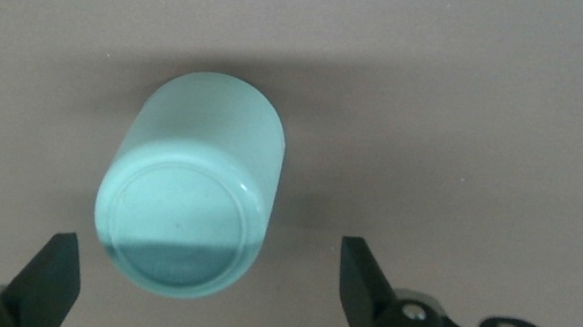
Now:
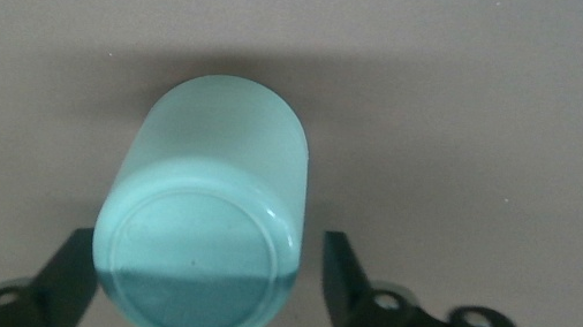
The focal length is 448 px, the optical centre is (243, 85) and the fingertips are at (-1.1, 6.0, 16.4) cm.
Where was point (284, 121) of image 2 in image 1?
[261, 111]
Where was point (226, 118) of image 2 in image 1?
[208, 108]
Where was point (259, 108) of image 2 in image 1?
[239, 100]
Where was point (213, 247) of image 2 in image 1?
[194, 212]
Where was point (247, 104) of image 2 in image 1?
[227, 96]
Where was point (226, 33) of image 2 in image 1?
[210, 35]
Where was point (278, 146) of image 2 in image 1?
[253, 131]
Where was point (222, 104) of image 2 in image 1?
[206, 95]
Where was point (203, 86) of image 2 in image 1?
[190, 81]
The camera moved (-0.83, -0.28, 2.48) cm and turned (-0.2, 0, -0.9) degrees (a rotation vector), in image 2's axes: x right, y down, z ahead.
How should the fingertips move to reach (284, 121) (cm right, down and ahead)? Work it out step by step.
Same point in image 1: (261, 111)
Lens distortion: small
Without the rotation = (261, 111) rotated by (0.2, 0, 0.9) degrees = (261, 110)
Shift in x = 261 - 284 = -23 px
Pixels from centre = 261 - 243 = 18 px
Depth = (focal length * move right - pixels from centre * move ahead) / shift = (448 * (-0.83) - 18 * 2.48) / (-23) = (-371.84 - 44.64) / (-23) = -416.48 / (-23) = 18.1 cm
Right of the camera = (x - centre x) * depth / focal length = (284 - 243) * 18.1 / 448 = 1.7 cm
Down from the camera = (y - centre y) * depth / focal length = (121 - 85) * 18.1 / 448 = 1.5 cm
From the fingertips = (right, down, depth) - fingertips = (1.7, 1.5, 18.1) - (-1.1, 6.0, 16.4) = (2.8, -4.5, 1.7) cm
Between the fingers? no
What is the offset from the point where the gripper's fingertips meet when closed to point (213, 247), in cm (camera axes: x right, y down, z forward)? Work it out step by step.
Same point in image 1: (194, 212)
Lens distortion: small
Without the rotation = (194, 212) rotated by (0.2, 0, 0.9) degrees = (192, 210)
Shift in y = 210 - 247 = -37 px
Pixels from centre = 210 - 85 = 125 px
Depth = (focal length * move down - pixels from centre * move ahead) / shift = (448 * (-0.28) - 125 * 2.48) / (-37) = (-125.44 - 310) / (-37) = -435.44 / (-37) = 11.8 cm
Right of the camera = (x - centre x) * depth / focal length = (213 - 243) * 11.8 / 448 = -0.8 cm
Down from the camera = (y - centre y) * depth / focal length = (247 - 85) * 11.8 / 448 = 4.3 cm
From the fingertips = (right, down, depth) - fingertips = (-0.8, 4.3, 11.8) - (-1.1, 6.0, 16.4) = (0.3, -1.7, -4.6) cm
Between the fingers? no
